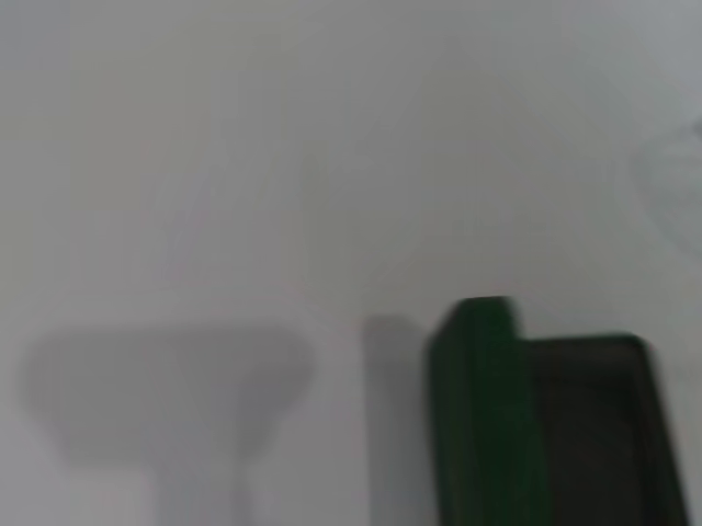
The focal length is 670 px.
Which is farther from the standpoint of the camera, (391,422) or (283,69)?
(283,69)

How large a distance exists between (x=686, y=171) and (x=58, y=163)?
0.265 meters

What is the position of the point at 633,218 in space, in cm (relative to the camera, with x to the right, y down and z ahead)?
(12.0, -2.0, 27.8)

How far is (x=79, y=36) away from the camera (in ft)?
1.012

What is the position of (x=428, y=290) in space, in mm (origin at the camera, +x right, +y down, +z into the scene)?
(34, 10, 267)

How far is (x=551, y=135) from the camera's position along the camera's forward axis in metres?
0.291

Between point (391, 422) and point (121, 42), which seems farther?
point (121, 42)

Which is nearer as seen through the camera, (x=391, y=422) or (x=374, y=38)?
(x=391, y=422)

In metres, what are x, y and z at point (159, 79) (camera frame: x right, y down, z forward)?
(-0.082, -0.084, 0.300)

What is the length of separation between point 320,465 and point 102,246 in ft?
0.406

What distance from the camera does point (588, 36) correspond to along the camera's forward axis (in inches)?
12.19

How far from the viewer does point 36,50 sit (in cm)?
30.6

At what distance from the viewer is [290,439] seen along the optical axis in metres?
0.247

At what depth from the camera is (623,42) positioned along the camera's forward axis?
0.309 m

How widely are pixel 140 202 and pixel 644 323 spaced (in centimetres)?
20.8

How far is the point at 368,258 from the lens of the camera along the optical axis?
27.1 cm

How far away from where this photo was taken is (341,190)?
281mm

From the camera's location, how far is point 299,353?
0.258 meters

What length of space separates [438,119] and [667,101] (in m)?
0.102

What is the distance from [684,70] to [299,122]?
0.175m
